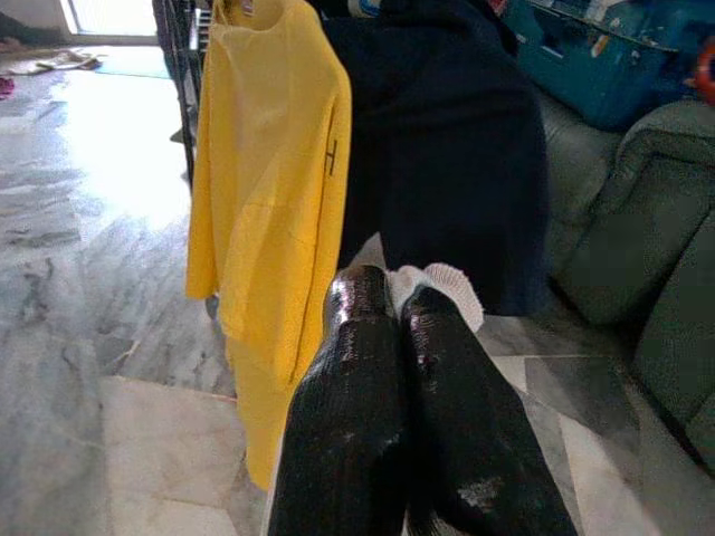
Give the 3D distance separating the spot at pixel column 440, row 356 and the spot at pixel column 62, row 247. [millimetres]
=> about 1353 mm
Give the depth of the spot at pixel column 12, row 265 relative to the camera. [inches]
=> about 43.2 in
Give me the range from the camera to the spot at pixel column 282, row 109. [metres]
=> about 0.337 m
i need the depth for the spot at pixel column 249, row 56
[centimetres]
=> about 36.1 cm
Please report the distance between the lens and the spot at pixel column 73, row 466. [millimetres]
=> about 763 mm
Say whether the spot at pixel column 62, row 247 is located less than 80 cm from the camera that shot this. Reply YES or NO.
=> NO
